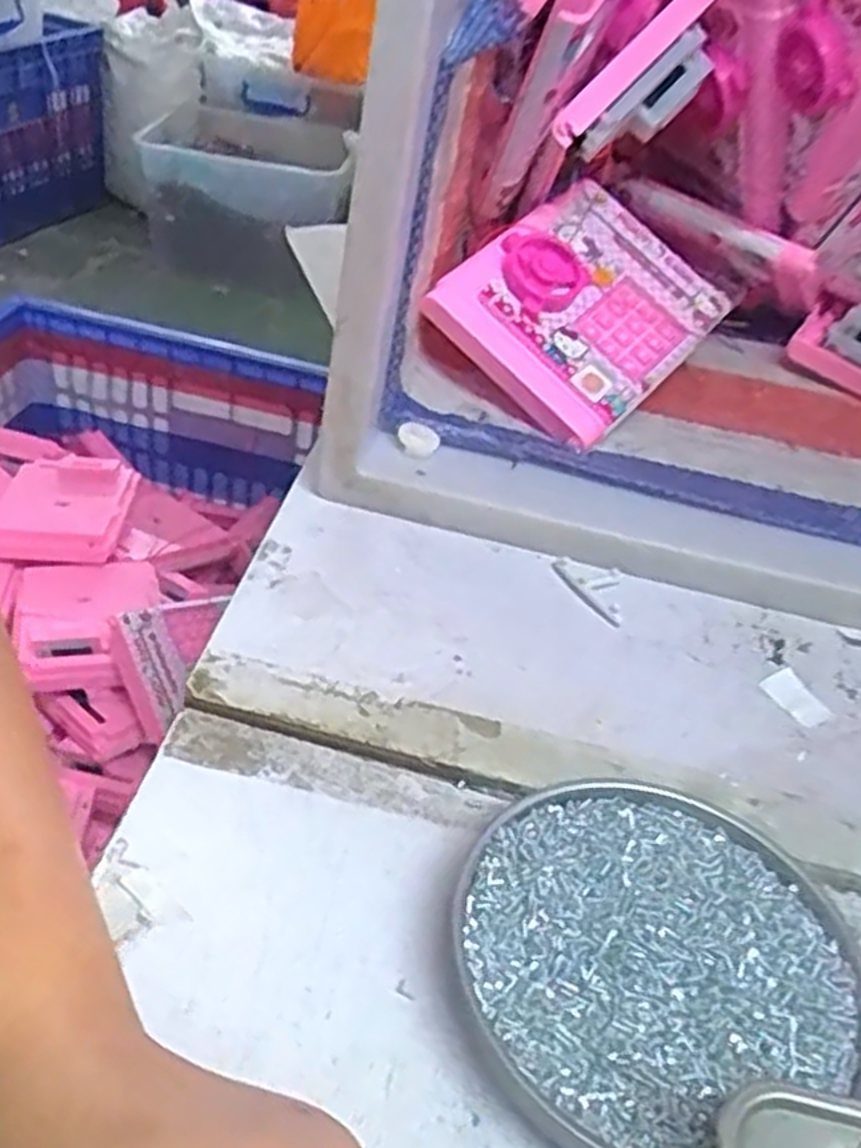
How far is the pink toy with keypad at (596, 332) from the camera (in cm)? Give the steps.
Edge pixels: (494, 237), (653, 392)
Real size ≈ 13.3 cm
Size in the image = √((653 − 494)² + (392 − 237)²) = 222 px
Focal length ≈ 950 px
Depth = focal length × real size / size in the image = 950 × 13.3 / 222 = 56.9 cm
